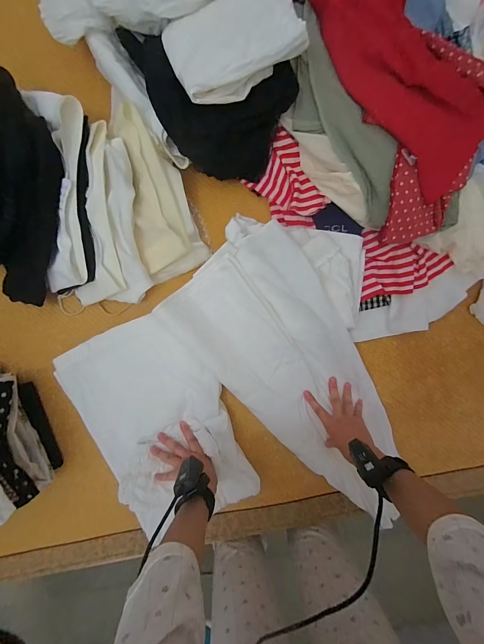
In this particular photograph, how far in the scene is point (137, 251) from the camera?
0.52 metres

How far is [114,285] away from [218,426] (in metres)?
0.34

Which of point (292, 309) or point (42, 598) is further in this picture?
point (42, 598)

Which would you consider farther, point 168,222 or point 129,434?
point 129,434

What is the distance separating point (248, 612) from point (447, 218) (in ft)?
2.52

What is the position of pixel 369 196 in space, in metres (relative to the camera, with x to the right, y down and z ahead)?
(0.219, -0.216, 0.467)

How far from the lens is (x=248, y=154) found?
511 millimetres

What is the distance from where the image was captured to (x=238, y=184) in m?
0.54

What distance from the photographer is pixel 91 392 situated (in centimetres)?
55.0

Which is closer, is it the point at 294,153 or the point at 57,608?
the point at 294,153

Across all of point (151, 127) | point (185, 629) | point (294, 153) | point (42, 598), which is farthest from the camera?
point (42, 598)

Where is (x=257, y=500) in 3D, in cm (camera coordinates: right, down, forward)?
(3.3, 38.1, 57.7)

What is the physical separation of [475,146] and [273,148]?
328 mm

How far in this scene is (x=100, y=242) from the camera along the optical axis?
495 mm

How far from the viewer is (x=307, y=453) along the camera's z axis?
561 mm

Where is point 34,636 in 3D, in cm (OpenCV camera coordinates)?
(-81.9, 124.5, 107.1)

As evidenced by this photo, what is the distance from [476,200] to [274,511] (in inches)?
28.15

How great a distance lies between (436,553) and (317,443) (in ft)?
0.97

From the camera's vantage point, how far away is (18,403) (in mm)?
518

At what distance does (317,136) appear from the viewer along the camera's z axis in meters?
0.47

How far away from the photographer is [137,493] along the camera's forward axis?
20.85 inches

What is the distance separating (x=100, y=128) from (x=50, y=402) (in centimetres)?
53.8

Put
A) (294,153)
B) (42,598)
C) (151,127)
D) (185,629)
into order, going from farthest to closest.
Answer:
(42,598)
(294,153)
(151,127)
(185,629)
